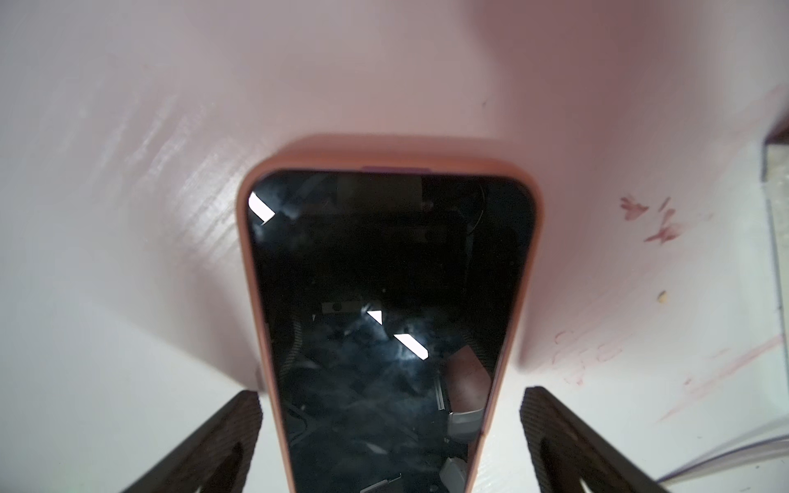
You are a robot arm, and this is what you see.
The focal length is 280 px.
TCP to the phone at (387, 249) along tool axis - 0.007m.
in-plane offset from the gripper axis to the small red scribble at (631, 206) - Right: 0.069m, then up: 0.061m.
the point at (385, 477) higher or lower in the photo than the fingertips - Lower.
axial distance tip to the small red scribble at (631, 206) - 0.014m.
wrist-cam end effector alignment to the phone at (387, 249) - Left: 0.001m, then up: 0.052m.
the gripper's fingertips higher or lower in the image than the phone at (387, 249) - Lower.
